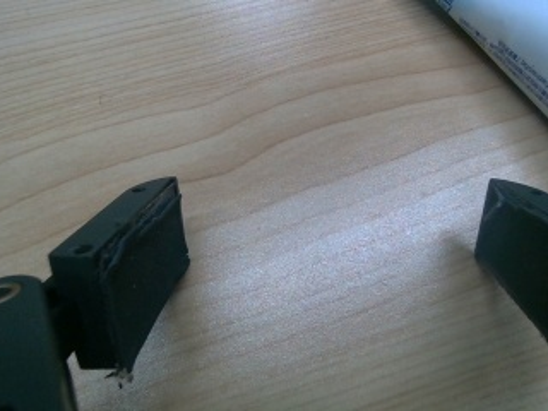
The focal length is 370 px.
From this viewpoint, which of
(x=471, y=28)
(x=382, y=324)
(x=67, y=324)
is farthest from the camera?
(x=471, y=28)

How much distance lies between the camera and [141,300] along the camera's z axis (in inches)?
3.02

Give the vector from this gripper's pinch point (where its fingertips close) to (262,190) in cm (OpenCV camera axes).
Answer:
(-2.3, -0.6, 0.4)

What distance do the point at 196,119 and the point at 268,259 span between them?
5.4 centimetres

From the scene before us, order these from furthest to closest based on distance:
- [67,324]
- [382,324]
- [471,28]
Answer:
[471,28], [382,324], [67,324]

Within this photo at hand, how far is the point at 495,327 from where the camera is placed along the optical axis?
93 millimetres

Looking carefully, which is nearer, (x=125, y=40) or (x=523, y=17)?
(x=523, y=17)

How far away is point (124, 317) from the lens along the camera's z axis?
71 millimetres

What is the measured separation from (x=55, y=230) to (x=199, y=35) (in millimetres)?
85

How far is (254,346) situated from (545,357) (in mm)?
76

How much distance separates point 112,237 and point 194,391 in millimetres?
48

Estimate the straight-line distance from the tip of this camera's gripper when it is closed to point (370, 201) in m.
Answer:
0.01

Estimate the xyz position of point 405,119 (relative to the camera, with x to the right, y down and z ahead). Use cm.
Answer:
(4.4, -2.9, 12.2)

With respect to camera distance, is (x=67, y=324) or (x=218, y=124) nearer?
(x=67, y=324)

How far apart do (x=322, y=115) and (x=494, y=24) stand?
0.06 metres

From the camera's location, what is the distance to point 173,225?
0.09 m

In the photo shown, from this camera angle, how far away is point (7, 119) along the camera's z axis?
0.13 metres

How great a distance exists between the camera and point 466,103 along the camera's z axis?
0.402 feet

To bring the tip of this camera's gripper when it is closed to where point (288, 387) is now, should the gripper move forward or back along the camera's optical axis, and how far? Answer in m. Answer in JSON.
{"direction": "back", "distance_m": 0.018}

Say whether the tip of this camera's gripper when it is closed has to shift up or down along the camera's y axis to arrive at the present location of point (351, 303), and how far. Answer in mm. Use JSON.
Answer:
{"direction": "down", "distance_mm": 25}

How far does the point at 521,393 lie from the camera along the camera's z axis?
0.285 feet

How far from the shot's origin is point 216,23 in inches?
5.70

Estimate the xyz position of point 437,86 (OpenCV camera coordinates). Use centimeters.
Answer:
(5.8, -4.2, 12.6)

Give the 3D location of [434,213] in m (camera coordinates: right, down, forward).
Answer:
(0.048, 0.002, 0.108)

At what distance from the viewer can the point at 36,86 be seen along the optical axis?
5.38 inches

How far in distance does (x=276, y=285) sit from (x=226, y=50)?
8.8 cm
